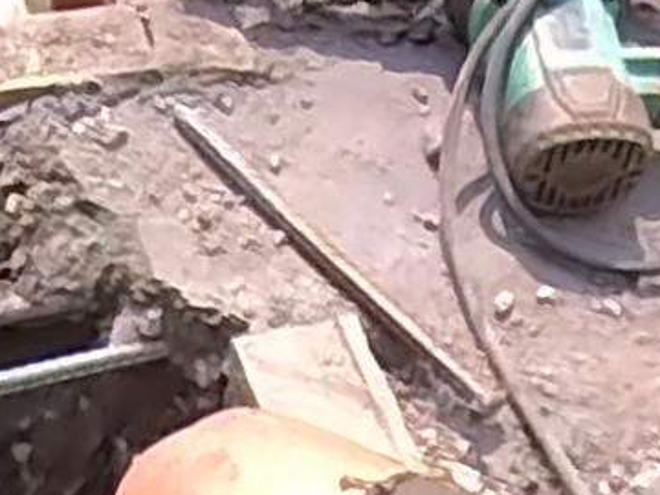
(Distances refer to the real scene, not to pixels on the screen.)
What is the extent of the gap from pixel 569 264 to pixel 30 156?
318 mm

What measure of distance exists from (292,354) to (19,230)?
185mm

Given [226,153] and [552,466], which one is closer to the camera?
[552,466]

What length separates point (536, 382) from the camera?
66.3cm

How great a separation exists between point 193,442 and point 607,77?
1.109 ft

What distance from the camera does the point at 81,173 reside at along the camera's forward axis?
718mm

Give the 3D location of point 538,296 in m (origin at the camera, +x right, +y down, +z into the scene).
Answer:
(0.117, 0.027, 0.707)

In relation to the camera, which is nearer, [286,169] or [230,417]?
[230,417]

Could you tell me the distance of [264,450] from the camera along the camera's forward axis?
509 millimetres

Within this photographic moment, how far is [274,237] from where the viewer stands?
2.298 ft

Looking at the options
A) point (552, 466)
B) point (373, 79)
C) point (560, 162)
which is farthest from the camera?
point (373, 79)

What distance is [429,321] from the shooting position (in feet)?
2.24

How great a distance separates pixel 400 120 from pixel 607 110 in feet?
0.45

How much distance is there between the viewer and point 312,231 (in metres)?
0.70

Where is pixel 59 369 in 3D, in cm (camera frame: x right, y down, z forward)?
(-14.8, 6.7, 67.5)

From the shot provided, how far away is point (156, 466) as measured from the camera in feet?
1.67

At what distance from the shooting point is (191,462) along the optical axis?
1.656 ft

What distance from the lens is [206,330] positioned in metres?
0.67

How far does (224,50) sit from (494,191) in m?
0.19

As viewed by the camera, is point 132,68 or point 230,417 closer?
point 230,417

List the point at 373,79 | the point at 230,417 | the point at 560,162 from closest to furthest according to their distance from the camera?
the point at 230,417, the point at 560,162, the point at 373,79

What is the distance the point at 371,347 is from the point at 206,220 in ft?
0.40

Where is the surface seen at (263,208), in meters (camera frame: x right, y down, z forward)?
(-0.038, -0.023, 0.711)
